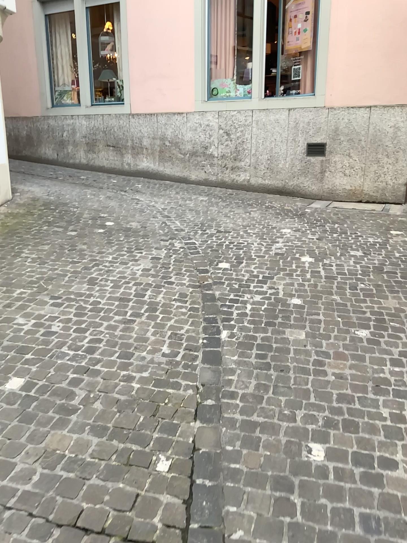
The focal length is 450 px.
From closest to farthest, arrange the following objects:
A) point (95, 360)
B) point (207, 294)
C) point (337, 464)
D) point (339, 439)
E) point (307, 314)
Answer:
1. point (337, 464)
2. point (339, 439)
3. point (95, 360)
4. point (307, 314)
5. point (207, 294)

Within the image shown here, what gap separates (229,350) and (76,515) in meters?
1.32

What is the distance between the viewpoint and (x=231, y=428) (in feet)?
6.85

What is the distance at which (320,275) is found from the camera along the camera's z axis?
149 inches

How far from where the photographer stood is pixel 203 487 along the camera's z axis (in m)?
1.77

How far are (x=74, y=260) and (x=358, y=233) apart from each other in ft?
9.53

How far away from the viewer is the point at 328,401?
7.38 feet

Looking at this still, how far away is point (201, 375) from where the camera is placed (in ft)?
8.16

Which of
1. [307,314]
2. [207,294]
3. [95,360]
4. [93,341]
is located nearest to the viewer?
[95,360]

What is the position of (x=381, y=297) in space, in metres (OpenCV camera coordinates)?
(1.34, 0.23, 3.39)

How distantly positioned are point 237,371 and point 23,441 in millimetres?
1133

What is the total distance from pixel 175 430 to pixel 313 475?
0.63m

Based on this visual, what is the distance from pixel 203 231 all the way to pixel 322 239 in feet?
4.10

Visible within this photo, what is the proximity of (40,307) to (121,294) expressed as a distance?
586mm

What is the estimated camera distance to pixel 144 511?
1668 millimetres

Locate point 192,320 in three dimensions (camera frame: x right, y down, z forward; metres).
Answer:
(-0.07, 0.38, 3.11)

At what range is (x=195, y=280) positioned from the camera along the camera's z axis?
3.76 meters

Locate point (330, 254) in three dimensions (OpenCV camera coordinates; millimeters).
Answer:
(1196, -103, 4230)

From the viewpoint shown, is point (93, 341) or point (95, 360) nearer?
point (95, 360)

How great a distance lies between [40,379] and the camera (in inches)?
95.0

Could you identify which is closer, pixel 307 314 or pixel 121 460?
pixel 121 460

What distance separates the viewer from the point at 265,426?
2.10 m

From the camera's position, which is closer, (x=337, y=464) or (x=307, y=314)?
(x=337, y=464)
